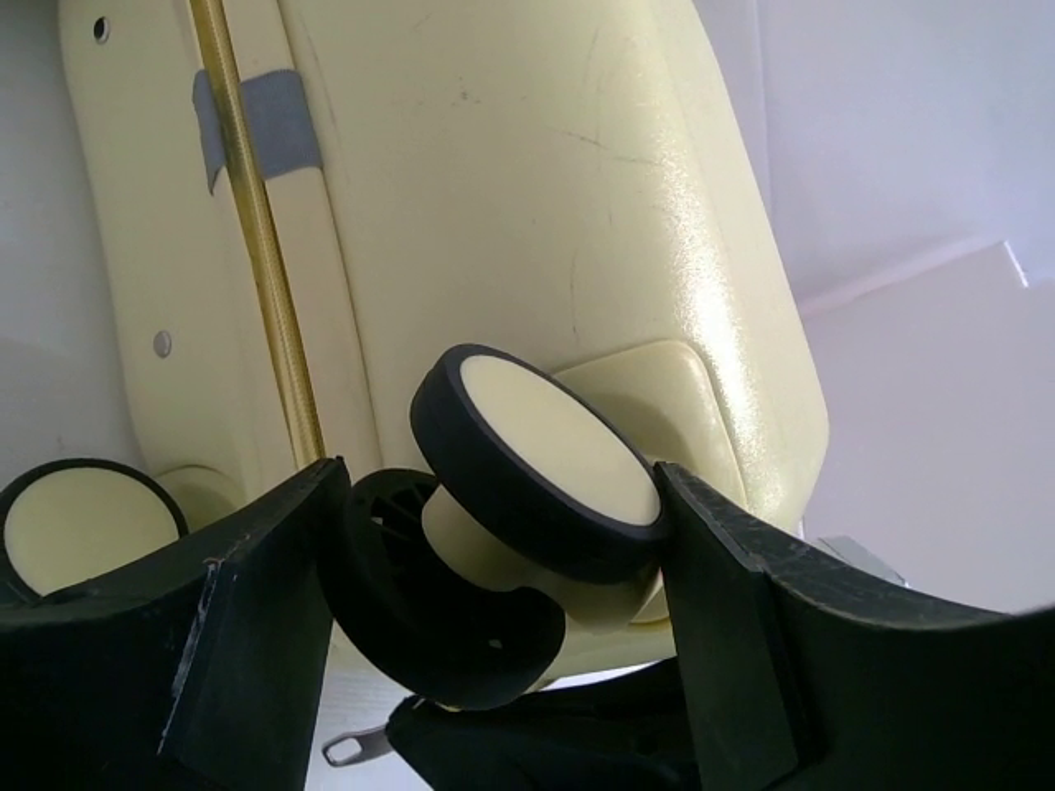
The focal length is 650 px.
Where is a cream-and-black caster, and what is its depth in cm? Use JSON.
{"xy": [455, 569], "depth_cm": 12.6}
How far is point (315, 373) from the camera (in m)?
0.210
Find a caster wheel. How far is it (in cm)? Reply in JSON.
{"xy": [459, 643], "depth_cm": 11.6}
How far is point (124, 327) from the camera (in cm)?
25.7
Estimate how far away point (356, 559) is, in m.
0.117
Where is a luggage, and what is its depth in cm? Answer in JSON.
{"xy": [426, 177], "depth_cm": 19.6}
